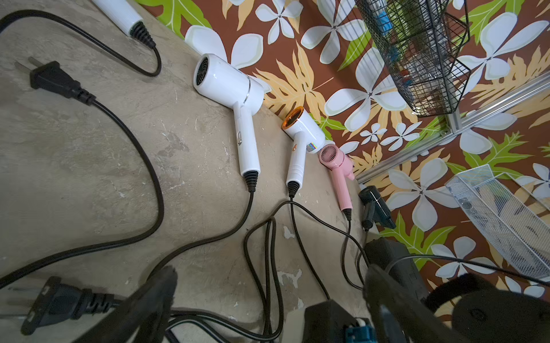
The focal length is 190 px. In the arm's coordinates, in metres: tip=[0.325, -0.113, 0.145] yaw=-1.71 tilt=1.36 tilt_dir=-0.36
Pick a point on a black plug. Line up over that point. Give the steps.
Black plug: at (62, 303)
Spot straight below the gripper: (161, 320)
Offset right in the image ≈ -0.068 m
Offset up in the image ≈ -0.002 m
Image right, in the arm's axes = (cos(yaw), sin(yaw)) = (cos(-1.71), sin(-1.71)) = (-0.139, -0.990)
Image up, in the arm's axes = (-sin(yaw), cos(yaw)) = (0.990, -0.139)
Move = offset right × image right + offset up × image up = -0.068 × (-0.139, -0.990) + (-0.002) × (0.990, -0.139) = (0.007, 0.068) m
Target = tip + move = (0.325, -0.113) + (0.007, 0.068) = (0.332, -0.045) m
Distance to move = √(0.007² + 0.068²) = 0.068 m
Lined up to begin with (within 0.02 m)? 0.068 ≥ 0.02, so no
